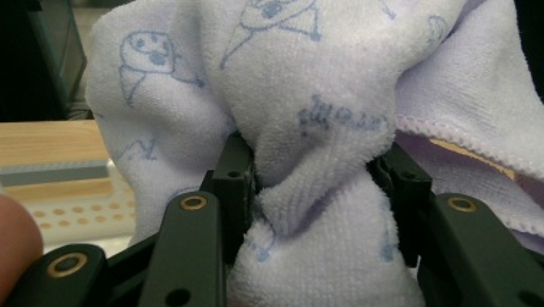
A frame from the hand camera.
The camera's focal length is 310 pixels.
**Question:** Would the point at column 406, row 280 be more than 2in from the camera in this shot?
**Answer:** Yep

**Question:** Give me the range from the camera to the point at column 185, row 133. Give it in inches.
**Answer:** 3.9

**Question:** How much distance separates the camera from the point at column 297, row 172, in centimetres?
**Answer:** 8.0

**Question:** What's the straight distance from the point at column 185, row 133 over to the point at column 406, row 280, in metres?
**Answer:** 0.073

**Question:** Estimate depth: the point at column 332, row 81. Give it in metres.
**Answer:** 0.076

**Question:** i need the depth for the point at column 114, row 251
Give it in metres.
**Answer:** 0.287

